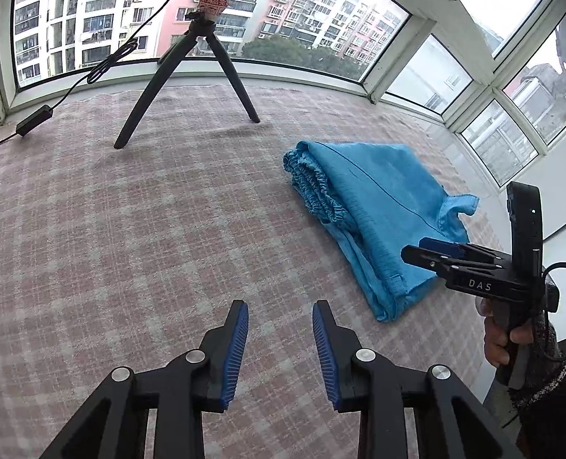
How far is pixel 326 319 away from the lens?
97mm

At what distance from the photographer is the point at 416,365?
0.25 metres

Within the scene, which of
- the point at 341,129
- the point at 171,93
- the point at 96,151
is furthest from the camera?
the point at 341,129

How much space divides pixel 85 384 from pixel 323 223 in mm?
298

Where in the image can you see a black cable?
(90,80)

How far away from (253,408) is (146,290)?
13.5 cm

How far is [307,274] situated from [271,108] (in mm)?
287

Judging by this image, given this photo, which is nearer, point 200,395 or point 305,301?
point 200,395

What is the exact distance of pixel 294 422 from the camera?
176mm

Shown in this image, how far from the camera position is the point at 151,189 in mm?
238

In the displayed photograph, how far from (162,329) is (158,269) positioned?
0.05 meters

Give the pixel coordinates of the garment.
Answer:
[372, 225]

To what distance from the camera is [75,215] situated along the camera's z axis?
18.6cm

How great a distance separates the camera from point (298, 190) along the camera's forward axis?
0.31 metres

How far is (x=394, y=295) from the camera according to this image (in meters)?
0.26

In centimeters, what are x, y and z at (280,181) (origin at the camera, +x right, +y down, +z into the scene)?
(-0.3, -5.9, 31.3)

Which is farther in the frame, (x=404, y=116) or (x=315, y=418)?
(x=404, y=116)

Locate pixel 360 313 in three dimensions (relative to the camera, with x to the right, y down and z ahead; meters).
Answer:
(0.086, 0.093, 0.261)

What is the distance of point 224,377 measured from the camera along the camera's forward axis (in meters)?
0.07
